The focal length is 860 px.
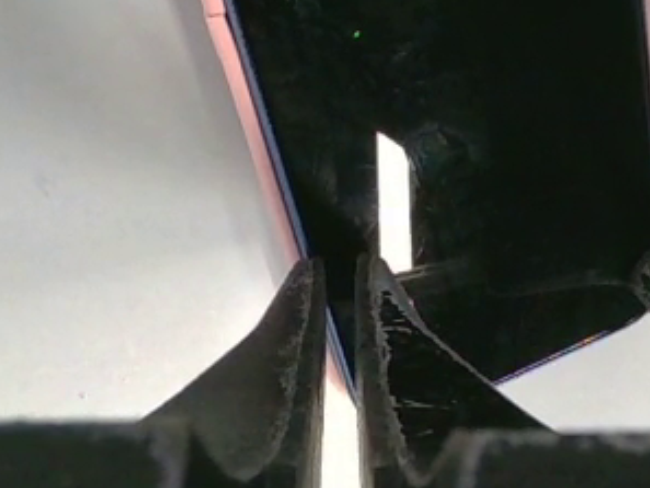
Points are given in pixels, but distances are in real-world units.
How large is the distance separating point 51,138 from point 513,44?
79mm

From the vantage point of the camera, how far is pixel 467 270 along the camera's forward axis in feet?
0.536

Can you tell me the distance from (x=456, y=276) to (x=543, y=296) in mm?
21

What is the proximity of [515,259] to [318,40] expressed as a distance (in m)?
0.059

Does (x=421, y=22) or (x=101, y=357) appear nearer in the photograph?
(x=421, y=22)

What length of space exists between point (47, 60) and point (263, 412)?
77mm

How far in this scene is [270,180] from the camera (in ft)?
0.480

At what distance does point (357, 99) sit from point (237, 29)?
0.024m

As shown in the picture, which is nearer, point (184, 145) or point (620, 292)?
point (184, 145)

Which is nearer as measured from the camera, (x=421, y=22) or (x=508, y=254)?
(x=421, y=22)

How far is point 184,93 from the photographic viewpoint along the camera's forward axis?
144 mm

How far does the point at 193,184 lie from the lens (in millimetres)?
152

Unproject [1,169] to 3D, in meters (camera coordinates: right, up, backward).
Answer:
(-0.053, 0.012, -0.141)

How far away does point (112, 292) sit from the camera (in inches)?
6.19

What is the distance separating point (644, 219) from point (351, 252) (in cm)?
6.3

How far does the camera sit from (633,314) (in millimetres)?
181

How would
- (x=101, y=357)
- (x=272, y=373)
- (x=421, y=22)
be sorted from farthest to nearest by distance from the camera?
(x=101, y=357), (x=421, y=22), (x=272, y=373)

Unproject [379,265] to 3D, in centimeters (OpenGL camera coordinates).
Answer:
(0.9, -0.3, -14.4)

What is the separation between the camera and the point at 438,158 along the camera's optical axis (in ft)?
0.497

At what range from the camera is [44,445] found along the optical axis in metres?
0.036

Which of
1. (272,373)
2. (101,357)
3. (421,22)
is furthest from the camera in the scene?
(101,357)

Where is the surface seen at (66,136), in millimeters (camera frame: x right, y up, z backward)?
(-43, 18, -142)

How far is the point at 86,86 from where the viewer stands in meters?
0.139
